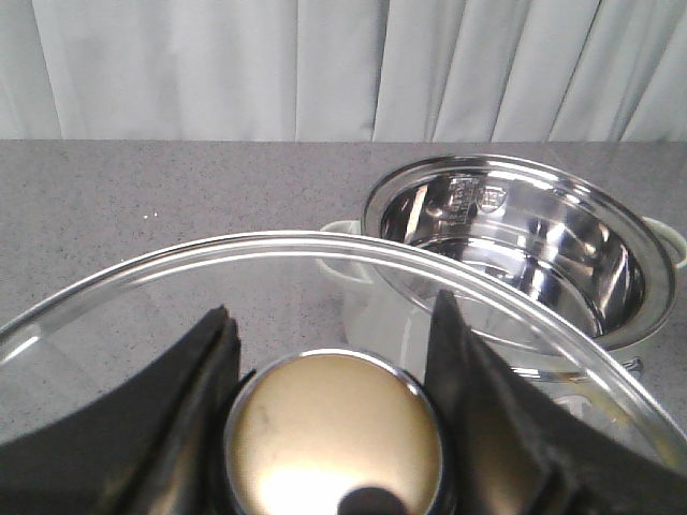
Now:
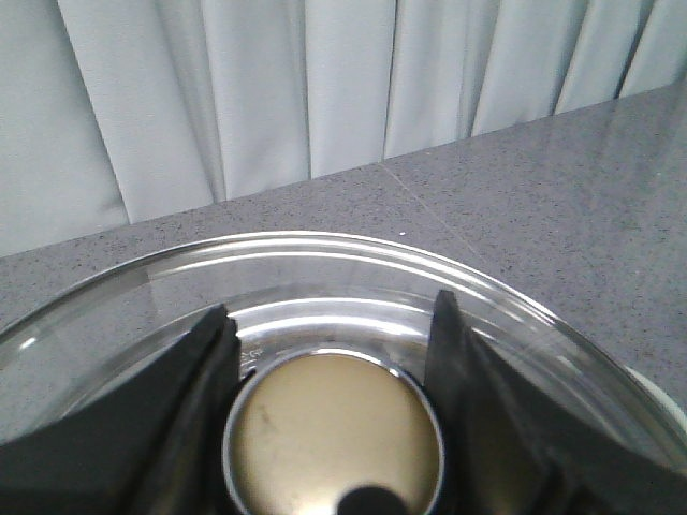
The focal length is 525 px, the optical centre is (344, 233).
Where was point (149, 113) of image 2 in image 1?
[409, 73]
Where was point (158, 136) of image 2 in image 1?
[408, 89]
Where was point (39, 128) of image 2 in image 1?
[349, 69]
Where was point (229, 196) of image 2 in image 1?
[434, 140]
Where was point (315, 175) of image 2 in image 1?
[493, 140]
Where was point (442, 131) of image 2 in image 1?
[597, 131]
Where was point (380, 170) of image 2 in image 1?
[542, 147]
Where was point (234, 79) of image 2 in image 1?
[464, 62]
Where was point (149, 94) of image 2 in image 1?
[414, 61]
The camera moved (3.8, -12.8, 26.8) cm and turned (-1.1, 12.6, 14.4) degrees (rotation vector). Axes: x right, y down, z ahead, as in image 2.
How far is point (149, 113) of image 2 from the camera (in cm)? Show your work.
Match in image 1: (409, 73)
Lens distortion: small
Without the rotation = (409, 73) rotated by (1.1, -12.6, -14.4) degrees = (251, 64)
Disparity in x = 251 - 149 = 102 px
Pixels from centre = 251 - 344 = -93 px
Depth = (focal length × move right - pixels from centre × move ahead) / disparity = (525 × 3.8 - (-93) × 26.8) / 102 = (1995 - (-2492.4)) / 102 = 4487.4 / 102 = 44.0 cm
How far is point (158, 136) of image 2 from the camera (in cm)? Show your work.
Match in image 1: (408, 89)
Lens distortion: small
Without the rotation = (408, 89) rotated by (1.1, -12.6, -14.4) degrees = (254, 80)
Disparity in x = 254 - 158 = 96 px
Pixels from centre = 254 - 344 = -90 px
Depth = (focal length × move right - pixels from centre × move ahead) / disparity = (525 × 3.8 - (-90) × 26.8) / 96 = (1995 - (-2412)) / 96 = 4407 / 96 = 45.9 cm
